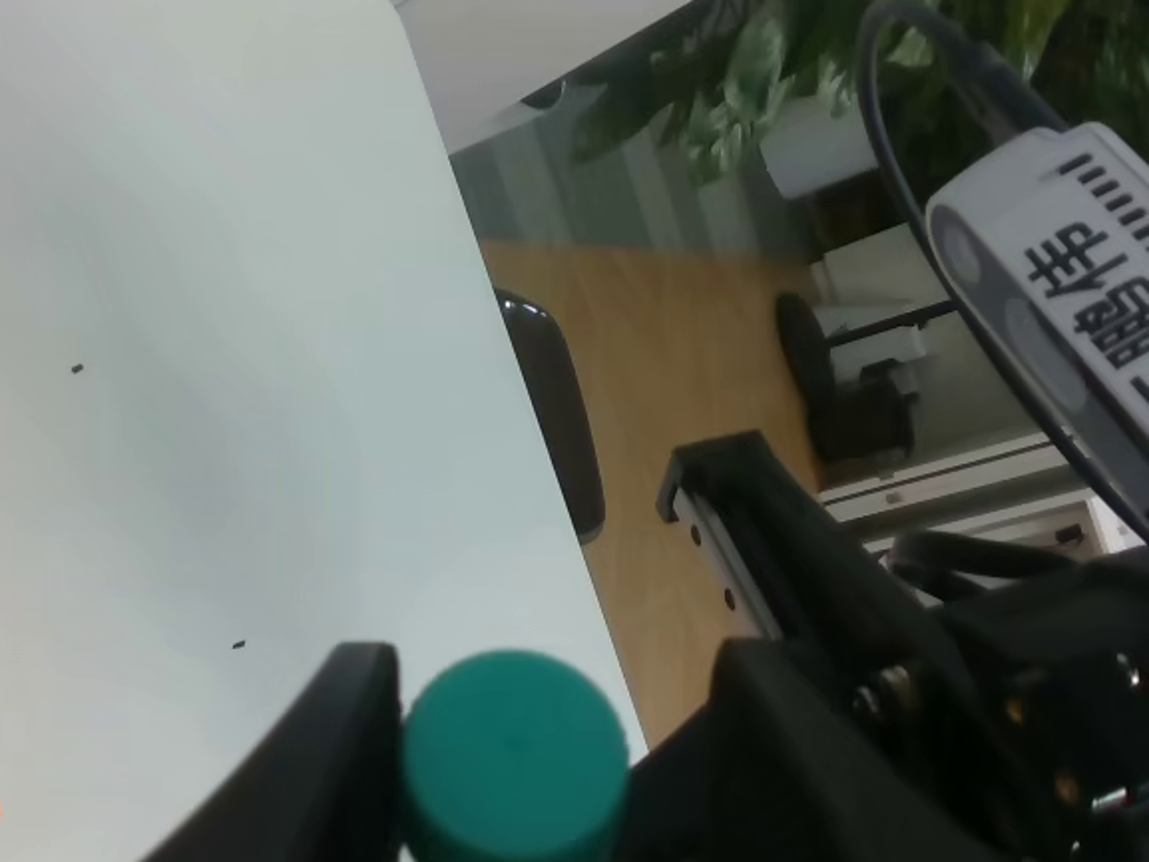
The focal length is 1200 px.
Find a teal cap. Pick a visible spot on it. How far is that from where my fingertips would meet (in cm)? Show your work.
Where the fingertips would meet: pixel (556, 727), depth ≈ 12.4 cm
Teal cap: pixel (512, 775), depth ≈ 10.2 cm
Forward = object depth − fingertip depth = 10.2 − 12.4 = -2.2 cm
Right of the fingertips ≈ -0.4 cm
Down from the fingertips ≈ -0.1 cm
Total distance = √(forward² + right² + down²) = √((-2.2)² + (-0.4)² + (-0.1)²) = 2.2 cm
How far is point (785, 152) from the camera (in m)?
4.17
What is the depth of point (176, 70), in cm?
45.5
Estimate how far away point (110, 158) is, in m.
0.41
